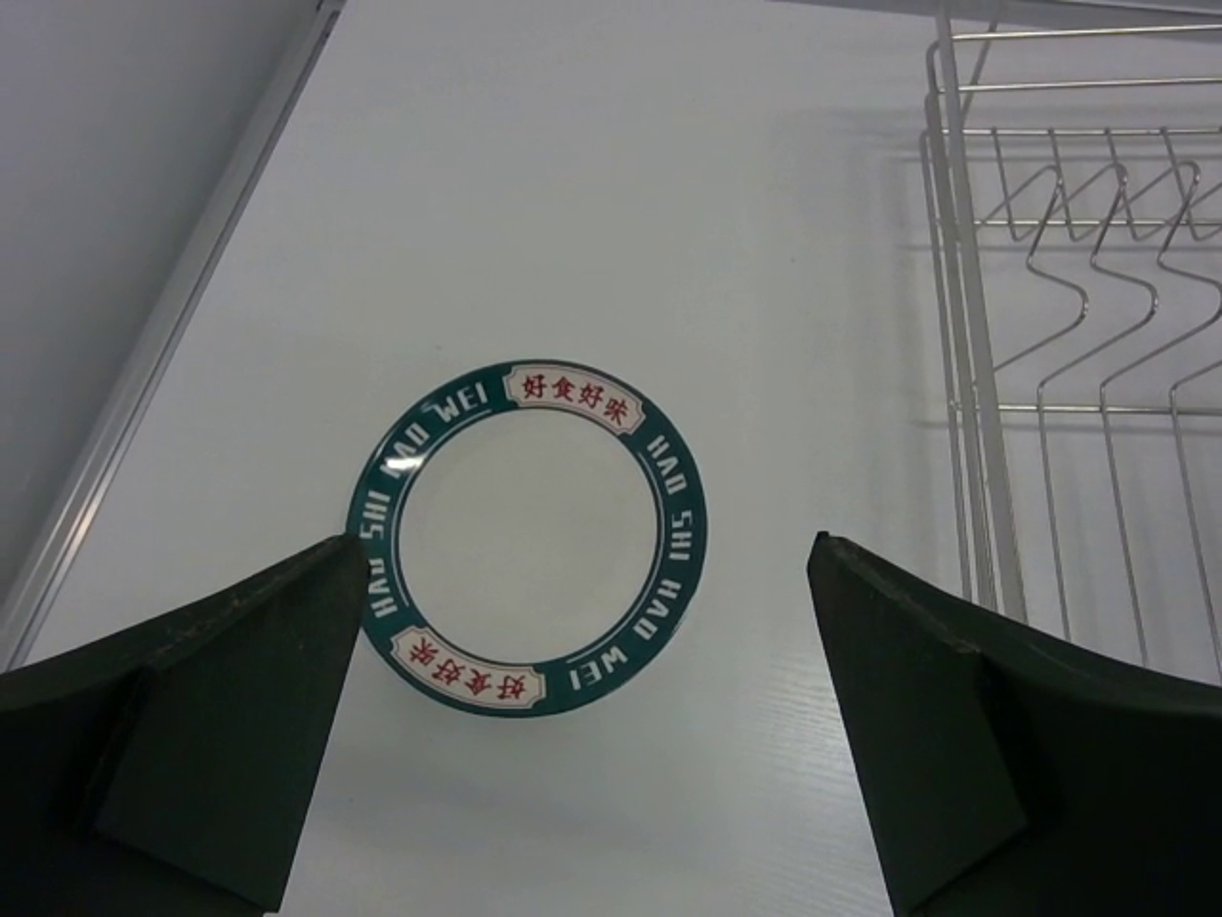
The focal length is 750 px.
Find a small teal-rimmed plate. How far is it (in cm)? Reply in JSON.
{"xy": [526, 545], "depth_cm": 38.2}
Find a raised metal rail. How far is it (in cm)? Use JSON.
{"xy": [174, 344], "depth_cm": 45.3}
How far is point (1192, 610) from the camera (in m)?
0.343
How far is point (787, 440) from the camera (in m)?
0.392
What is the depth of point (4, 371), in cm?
42.7
